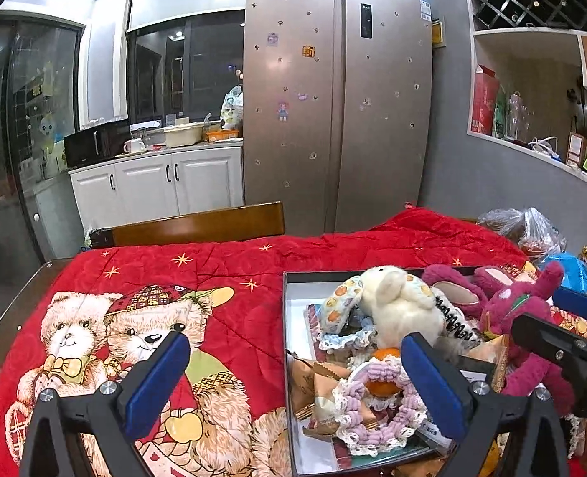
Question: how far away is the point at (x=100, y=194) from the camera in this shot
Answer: 1415 mm

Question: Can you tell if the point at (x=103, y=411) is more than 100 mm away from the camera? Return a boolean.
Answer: false

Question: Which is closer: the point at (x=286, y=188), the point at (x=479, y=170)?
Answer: the point at (x=479, y=170)

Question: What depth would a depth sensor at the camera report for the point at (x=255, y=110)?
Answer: 1002 mm

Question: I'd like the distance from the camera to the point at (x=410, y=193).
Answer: 1243 mm

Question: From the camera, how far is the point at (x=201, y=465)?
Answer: 126 mm

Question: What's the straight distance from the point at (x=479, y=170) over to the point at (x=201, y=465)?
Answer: 1214 mm

